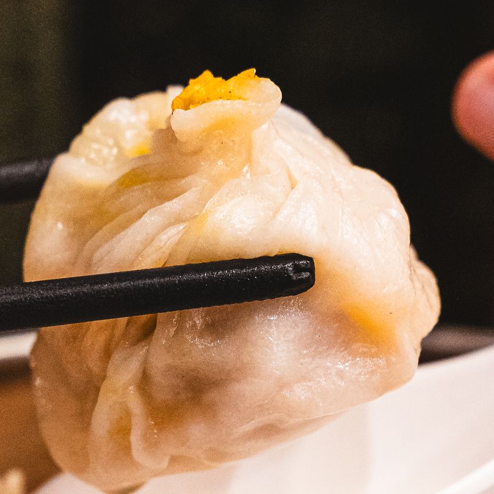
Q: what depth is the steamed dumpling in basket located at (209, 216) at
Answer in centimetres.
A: 22.8 cm
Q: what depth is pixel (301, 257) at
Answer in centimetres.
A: 22.5 cm
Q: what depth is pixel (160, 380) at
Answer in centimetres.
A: 23.5 cm
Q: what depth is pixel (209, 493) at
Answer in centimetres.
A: 28.2 cm
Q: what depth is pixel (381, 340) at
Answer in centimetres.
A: 23.3 cm
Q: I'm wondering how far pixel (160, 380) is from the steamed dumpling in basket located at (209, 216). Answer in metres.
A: 0.020 m
